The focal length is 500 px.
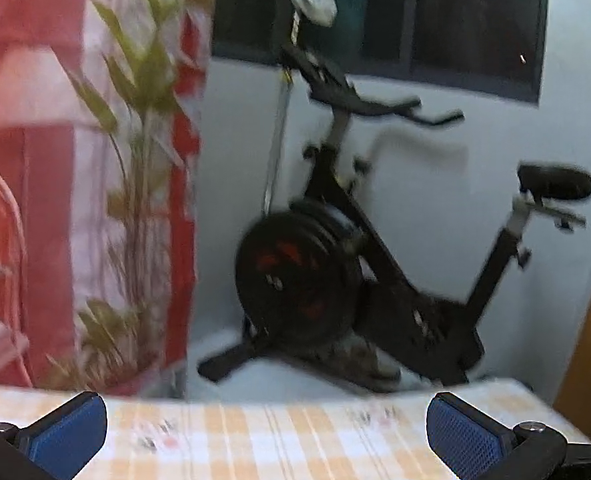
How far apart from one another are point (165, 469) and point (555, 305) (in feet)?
4.25

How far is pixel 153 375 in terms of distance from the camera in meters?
1.10

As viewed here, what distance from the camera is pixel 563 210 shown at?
43.70 inches

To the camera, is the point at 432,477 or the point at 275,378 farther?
the point at 275,378

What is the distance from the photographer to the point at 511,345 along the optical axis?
146.0 cm

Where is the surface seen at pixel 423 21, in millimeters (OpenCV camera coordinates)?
(460, -777, 1611)

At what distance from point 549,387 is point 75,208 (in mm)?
1445

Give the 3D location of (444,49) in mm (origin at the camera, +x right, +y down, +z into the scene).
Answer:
(519, -663, 1588)

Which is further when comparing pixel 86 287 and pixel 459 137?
pixel 459 137

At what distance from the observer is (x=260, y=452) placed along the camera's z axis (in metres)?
0.52

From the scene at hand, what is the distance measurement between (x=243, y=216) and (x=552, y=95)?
3.657ft

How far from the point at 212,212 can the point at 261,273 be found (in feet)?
0.87

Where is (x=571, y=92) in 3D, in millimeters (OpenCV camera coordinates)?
(810, -445, 1260)

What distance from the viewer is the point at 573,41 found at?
1220 millimetres

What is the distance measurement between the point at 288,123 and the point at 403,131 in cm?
45.5

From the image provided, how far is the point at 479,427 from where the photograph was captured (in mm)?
109

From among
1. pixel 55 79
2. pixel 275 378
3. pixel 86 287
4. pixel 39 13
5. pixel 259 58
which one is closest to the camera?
pixel 39 13

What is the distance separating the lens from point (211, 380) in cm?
151.2

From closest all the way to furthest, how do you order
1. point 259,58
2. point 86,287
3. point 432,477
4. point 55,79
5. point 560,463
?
1. point 560,463
2. point 432,477
3. point 55,79
4. point 86,287
5. point 259,58

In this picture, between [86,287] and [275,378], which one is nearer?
[86,287]

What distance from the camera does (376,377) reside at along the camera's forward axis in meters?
1.58

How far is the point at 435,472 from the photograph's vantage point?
1.648 feet

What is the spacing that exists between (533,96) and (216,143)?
1.03m
